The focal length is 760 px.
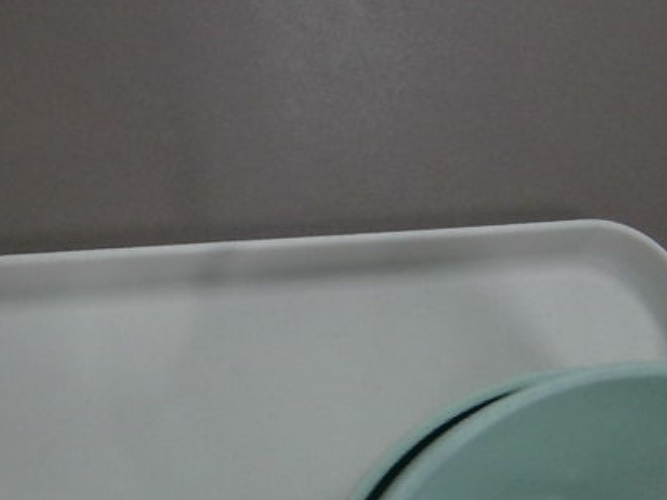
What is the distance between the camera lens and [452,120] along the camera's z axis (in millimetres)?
250

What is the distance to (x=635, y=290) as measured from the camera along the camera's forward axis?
25.1 centimetres

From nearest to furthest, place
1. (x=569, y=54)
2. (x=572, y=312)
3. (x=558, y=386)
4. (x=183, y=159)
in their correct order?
(x=558, y=386) → (x=183, y=159) → (x=572, y=312) → (x=569, y=54)

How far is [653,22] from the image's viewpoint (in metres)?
0.28

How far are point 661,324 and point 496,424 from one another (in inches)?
4.08

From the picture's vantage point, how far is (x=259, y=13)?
0.24 m

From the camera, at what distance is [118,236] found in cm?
21.4

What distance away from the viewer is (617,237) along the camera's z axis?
247 mm

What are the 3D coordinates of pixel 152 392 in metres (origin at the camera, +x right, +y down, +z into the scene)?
(-0.050, 0.040, 0.206)

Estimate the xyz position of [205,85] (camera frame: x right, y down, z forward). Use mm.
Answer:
(-39, -50, 231)

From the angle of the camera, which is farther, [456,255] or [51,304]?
[456,255]

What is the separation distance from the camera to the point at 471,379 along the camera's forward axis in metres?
0.23

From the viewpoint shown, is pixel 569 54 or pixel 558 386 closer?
pixel 558 386

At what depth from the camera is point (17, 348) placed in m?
0.20

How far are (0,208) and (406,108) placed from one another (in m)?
0.13

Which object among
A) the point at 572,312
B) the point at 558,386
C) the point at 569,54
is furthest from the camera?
the point at 569,54

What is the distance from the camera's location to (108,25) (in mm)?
227

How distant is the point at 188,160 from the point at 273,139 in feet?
0.09

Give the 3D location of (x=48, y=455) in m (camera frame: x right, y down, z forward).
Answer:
(-0.076, 0.055, 0.196)

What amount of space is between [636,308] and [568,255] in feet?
0.10

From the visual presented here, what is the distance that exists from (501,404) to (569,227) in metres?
0.09

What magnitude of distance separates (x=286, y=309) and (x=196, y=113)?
0.213ft

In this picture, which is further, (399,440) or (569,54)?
(569,54)
